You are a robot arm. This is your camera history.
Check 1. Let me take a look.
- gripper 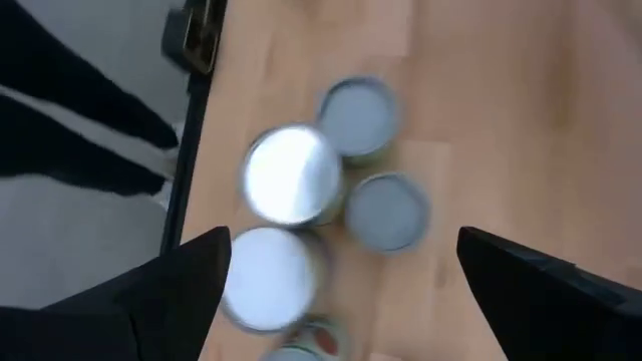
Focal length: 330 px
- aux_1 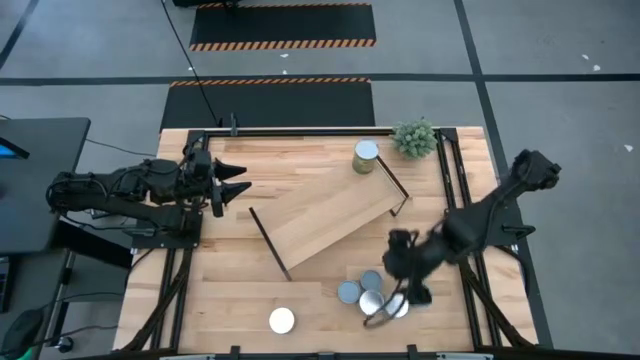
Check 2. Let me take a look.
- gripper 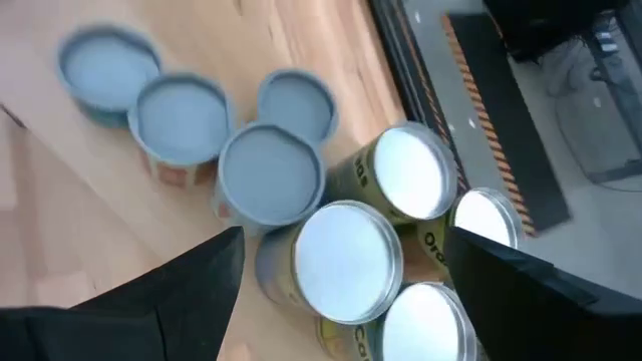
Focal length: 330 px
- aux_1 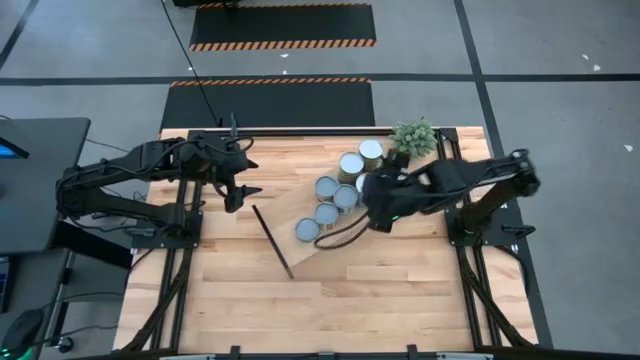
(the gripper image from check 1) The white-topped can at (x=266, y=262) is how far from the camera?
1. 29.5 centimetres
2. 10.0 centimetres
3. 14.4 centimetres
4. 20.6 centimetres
4
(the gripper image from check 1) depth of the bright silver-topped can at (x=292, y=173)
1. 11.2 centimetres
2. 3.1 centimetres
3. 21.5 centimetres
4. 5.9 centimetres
3
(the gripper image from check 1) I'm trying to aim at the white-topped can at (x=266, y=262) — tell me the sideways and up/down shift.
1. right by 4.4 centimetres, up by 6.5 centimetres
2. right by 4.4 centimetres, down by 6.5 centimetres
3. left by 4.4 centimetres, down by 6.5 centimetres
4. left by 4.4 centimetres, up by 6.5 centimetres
3
